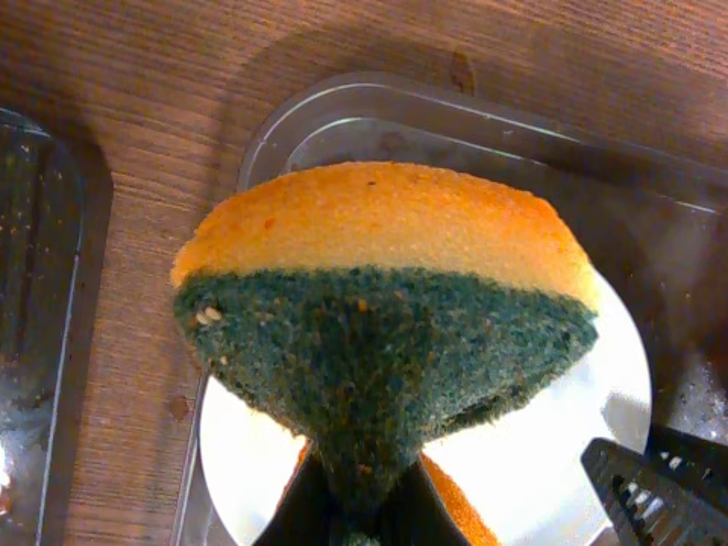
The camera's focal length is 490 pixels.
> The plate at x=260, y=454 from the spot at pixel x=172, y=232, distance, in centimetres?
approximately 10.5 cm
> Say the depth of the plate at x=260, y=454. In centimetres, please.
approximately 22.1 cm
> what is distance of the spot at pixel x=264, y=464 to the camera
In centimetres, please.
approximately 22.2 cm
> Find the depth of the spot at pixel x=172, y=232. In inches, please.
approximately 7.8 in
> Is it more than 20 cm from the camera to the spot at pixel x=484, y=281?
no
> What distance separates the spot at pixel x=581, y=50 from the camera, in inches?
approximately 7.6 in
